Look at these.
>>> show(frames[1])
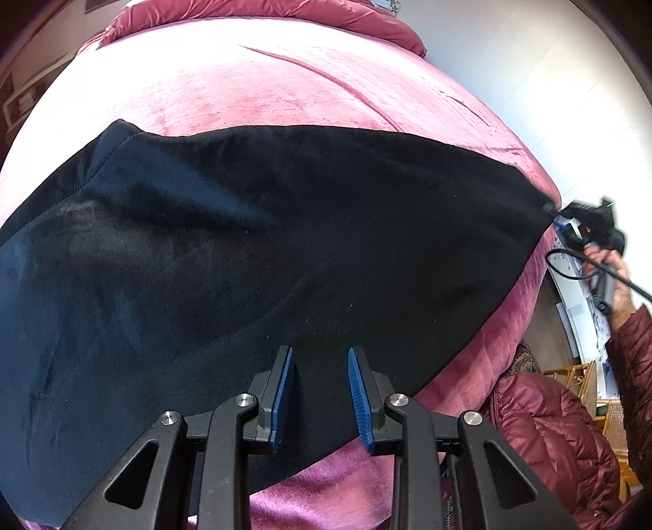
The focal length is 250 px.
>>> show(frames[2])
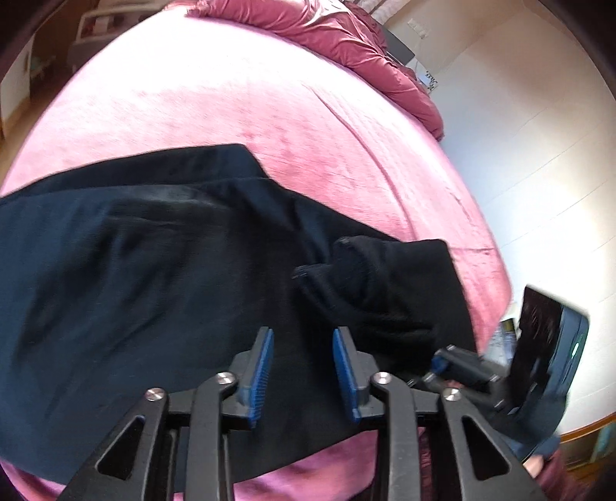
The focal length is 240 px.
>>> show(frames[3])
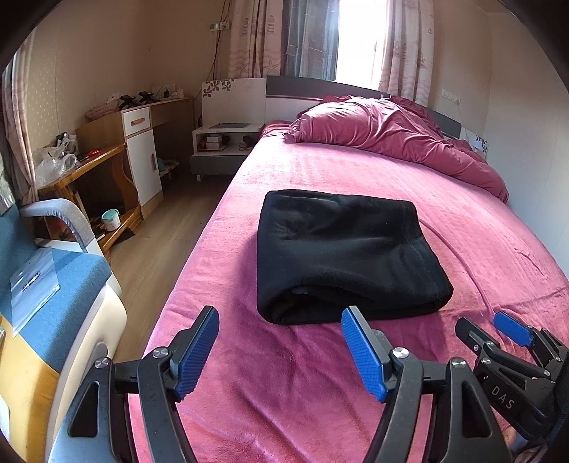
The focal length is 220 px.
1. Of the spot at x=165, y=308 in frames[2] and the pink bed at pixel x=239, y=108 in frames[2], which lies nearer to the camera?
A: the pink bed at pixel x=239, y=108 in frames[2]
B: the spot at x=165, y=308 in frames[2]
B: the spot at x=165, y=308 in frames[2]
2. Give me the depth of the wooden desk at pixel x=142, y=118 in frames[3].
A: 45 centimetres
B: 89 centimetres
B: 89 centimetres
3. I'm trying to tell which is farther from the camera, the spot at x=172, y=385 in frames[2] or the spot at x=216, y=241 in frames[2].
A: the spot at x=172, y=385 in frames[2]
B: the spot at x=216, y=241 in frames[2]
B: the spot at x=216, y=241 in frames[2]
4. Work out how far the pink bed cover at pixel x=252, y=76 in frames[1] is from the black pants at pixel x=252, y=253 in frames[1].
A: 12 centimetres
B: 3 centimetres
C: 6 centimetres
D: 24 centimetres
D: 24 centimetres
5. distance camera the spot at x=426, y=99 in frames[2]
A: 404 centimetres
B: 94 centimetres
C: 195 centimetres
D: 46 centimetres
B: 94 centimetres
